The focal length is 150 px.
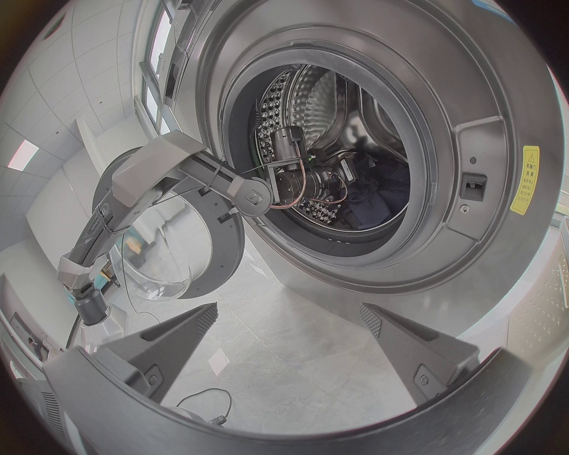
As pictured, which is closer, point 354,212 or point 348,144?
point 354,212

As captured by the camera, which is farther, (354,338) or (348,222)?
(354,338)

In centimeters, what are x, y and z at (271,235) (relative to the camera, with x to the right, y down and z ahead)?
(-3.6, 2.3, 39.4)

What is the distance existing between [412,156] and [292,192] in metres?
0.17

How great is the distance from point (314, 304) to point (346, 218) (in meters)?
0.38

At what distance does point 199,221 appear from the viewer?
0.33m

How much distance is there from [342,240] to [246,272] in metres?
0.68

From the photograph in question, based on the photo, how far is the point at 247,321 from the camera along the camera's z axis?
575 millimetres

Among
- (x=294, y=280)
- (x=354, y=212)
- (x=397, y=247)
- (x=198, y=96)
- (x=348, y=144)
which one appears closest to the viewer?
(x=397, y=247)

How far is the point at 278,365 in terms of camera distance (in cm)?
39.3

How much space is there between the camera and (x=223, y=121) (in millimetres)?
207

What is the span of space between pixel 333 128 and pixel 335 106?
2.36 inches

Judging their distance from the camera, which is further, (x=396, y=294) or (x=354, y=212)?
(x=354, y=212)

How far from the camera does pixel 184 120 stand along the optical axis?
0.905 feet

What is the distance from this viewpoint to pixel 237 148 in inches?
10.02

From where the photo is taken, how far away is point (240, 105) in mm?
179

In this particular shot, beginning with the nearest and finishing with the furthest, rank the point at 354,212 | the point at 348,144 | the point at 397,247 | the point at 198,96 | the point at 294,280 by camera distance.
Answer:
the point at 397,247 → the point at 198,96 → the point at 354,212 → the point at 348,144 → the point at 294,280

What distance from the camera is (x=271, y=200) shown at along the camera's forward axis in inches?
8.91

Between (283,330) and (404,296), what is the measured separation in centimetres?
44.9

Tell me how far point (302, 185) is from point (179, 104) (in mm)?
337

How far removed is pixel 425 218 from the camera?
11.5cm

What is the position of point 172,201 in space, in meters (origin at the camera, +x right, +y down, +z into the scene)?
(-0.256, -0.058, 0.298)

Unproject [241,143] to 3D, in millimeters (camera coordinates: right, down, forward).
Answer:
(-81, -151, 253)
